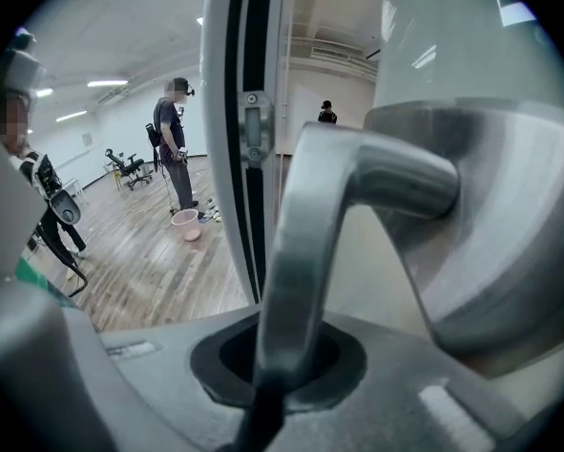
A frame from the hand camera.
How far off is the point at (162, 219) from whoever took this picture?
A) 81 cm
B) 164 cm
B) 164 cm

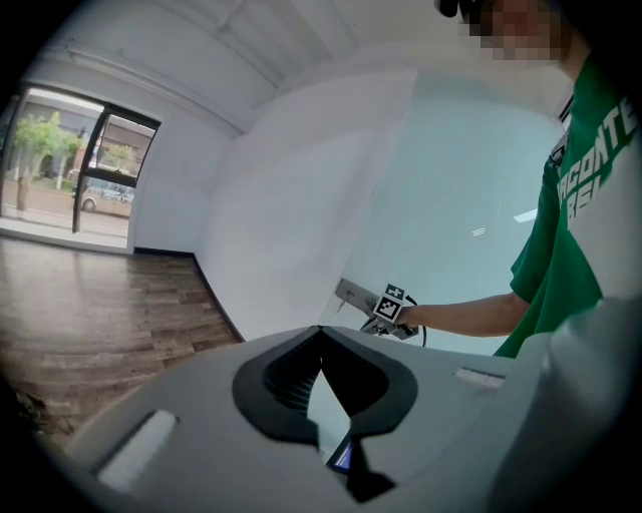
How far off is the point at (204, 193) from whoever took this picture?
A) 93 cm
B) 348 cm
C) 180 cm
C) 180 cm

